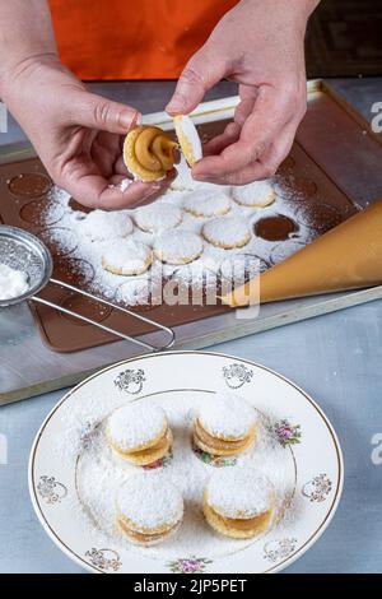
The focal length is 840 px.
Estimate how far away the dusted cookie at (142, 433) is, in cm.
103.0
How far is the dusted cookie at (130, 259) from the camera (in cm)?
136.4
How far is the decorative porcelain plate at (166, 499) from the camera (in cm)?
103.5
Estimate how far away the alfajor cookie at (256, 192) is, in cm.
150.7
